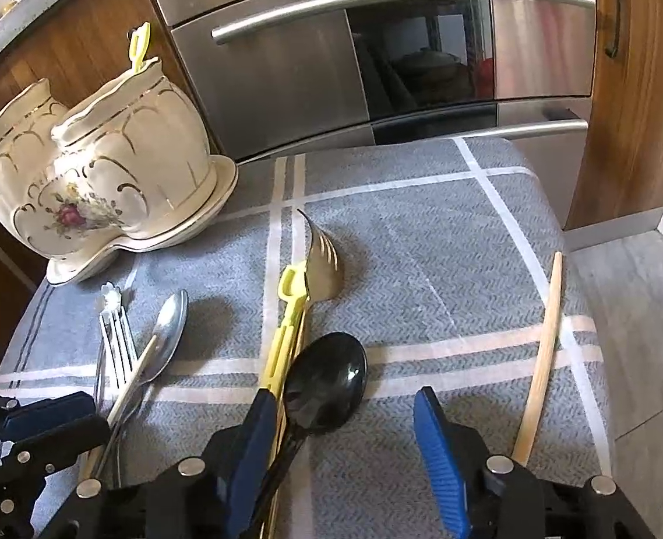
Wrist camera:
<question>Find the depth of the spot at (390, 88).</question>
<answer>42.7 centimeters from the camera.</answer>
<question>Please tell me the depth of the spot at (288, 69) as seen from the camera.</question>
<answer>I'd say 39.0 centimeters.</answer>
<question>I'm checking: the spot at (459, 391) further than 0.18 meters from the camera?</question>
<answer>no</answer>
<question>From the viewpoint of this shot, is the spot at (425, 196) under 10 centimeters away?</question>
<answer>no</answer>
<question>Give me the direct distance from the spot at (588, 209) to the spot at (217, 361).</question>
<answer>79.0 centimeters</answer>
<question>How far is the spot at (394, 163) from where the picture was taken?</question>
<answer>Around 23.3 centimeters.</answer>
